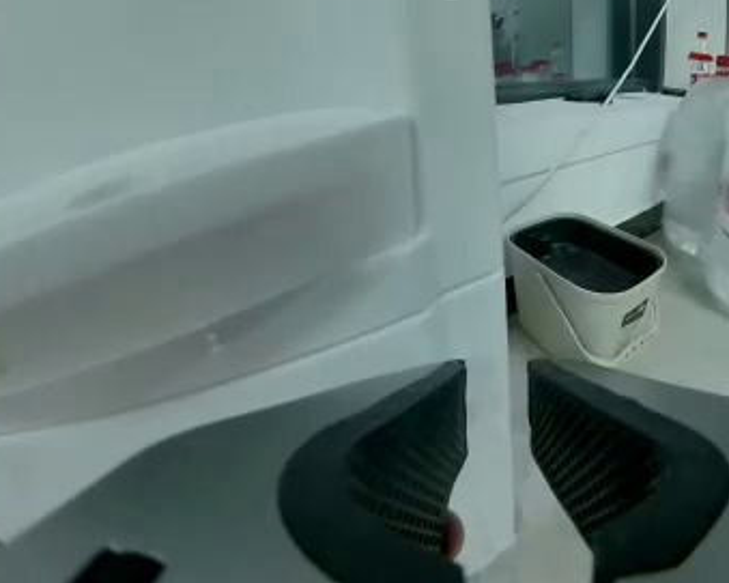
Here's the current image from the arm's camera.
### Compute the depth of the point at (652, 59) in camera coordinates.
64.0 cm

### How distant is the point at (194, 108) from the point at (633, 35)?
142.3 cm

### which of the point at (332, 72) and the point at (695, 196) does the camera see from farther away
The point at (695, 196)

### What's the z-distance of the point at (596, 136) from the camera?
46.1 cm

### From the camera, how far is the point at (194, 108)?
8.1 cm

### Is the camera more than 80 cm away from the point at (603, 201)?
Nope

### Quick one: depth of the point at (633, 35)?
65.1 cm

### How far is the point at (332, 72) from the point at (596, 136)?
63.1 cm

